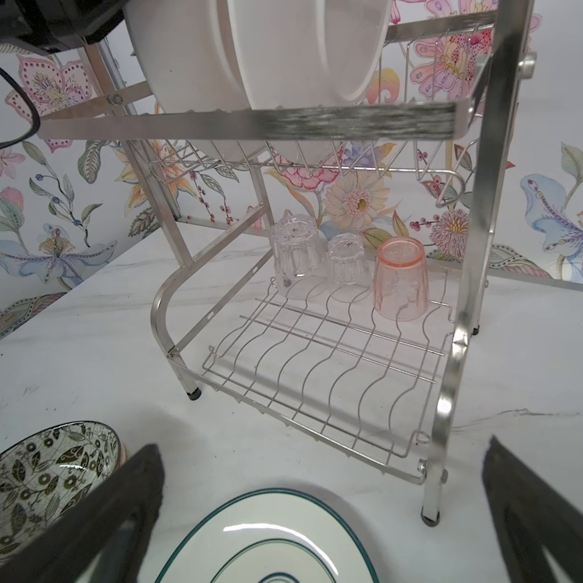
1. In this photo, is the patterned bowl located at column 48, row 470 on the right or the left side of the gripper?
Left.
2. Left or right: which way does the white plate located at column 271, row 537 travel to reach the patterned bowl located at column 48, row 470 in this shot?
Left.
